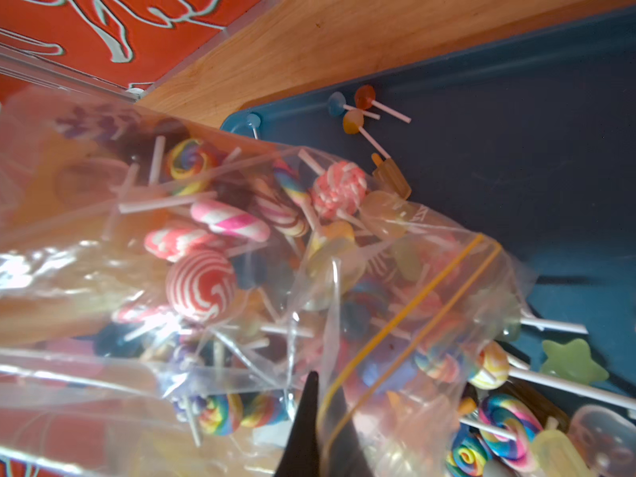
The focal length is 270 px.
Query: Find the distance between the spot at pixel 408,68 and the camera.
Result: 15.8 cm.
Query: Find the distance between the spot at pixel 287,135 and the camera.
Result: 23.5 cm.
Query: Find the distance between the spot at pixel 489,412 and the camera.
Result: 12.1 cm.
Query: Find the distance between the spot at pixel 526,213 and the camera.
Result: 12.4 cm.
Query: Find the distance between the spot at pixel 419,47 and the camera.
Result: 16.1 cm.
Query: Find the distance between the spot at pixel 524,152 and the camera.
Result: 12.5 cm.
